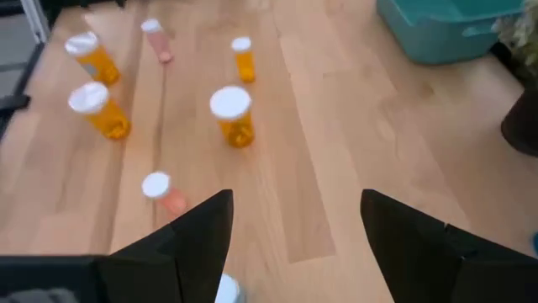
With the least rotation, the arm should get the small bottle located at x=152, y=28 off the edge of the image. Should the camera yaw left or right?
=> right
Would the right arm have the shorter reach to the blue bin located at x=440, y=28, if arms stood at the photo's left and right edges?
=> yes
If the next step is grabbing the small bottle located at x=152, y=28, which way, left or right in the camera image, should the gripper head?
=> left
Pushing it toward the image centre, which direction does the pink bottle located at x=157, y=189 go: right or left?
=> right
